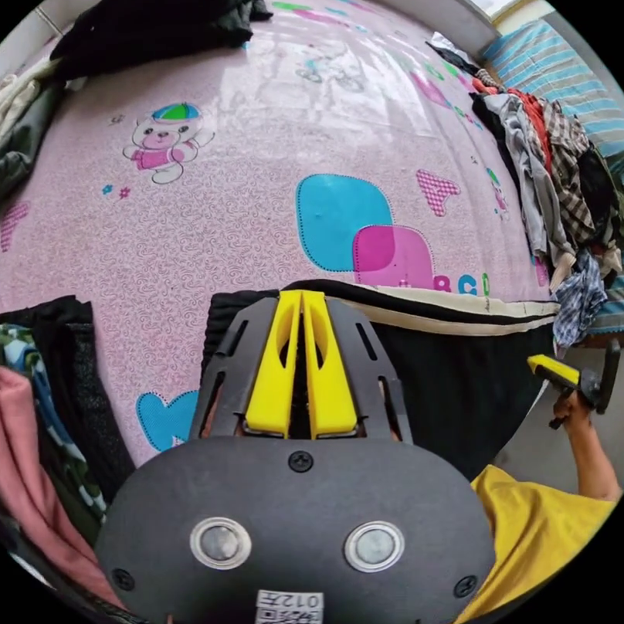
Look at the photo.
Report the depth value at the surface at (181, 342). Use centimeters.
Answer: Roughly 20.4 centimeters.
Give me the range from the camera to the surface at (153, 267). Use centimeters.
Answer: It's roughly 19.1 centimeters from the lens.
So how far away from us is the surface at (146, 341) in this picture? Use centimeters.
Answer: 19.1 centimeters from the camera.
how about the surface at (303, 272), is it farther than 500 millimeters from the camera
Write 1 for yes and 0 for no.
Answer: 0
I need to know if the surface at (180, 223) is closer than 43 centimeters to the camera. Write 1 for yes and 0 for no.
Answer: 1
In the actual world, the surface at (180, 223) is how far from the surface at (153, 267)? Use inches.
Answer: Looks like 2.2 inches.
